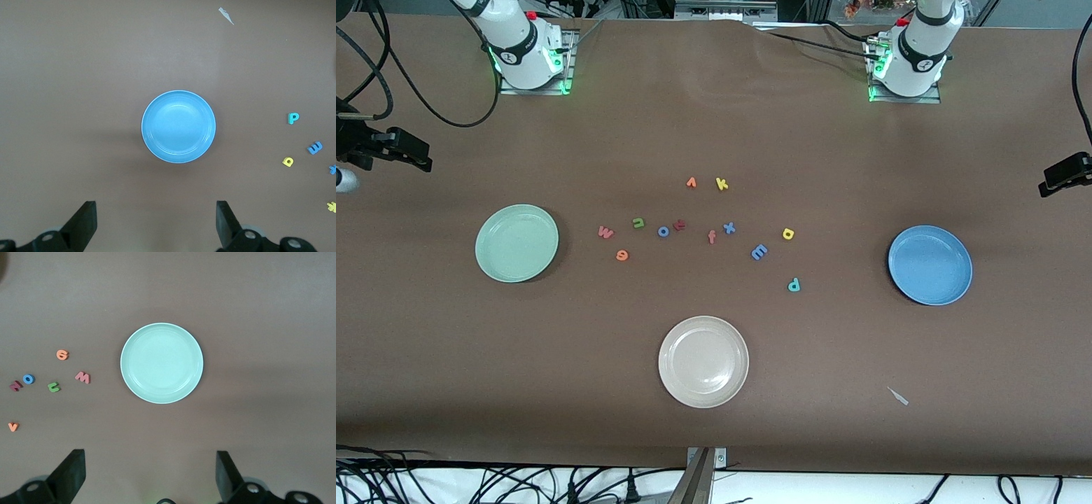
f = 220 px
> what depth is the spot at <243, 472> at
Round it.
approx. 25 in
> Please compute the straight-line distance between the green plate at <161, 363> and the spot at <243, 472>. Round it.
approx. 16 in
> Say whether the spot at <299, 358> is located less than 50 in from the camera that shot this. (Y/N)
Y
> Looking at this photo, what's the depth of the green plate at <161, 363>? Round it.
approx. 22 in
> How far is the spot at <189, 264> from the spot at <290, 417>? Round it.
approx. 19 in
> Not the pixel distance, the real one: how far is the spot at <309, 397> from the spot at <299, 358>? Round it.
approx. 4 in
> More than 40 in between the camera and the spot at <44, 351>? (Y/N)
N
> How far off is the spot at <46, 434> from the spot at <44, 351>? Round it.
approx. 9 in
